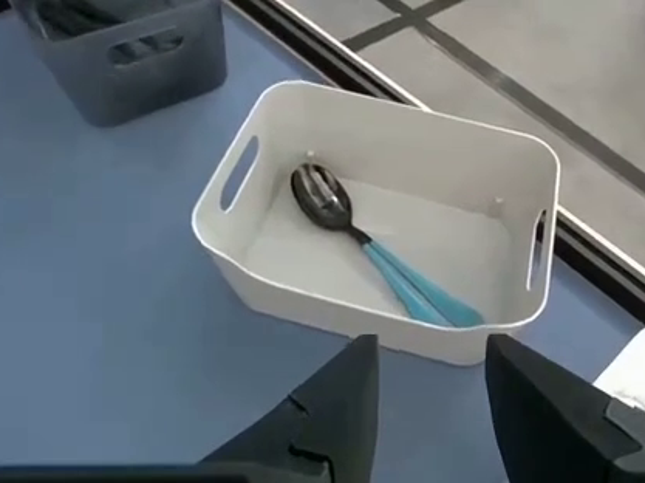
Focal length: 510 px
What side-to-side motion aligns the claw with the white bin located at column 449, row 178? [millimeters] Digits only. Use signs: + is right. +25
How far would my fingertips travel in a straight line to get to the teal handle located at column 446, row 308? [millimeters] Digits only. 227
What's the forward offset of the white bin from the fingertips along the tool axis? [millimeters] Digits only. 270
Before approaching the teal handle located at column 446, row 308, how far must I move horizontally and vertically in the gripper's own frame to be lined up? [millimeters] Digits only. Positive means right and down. +20, +82
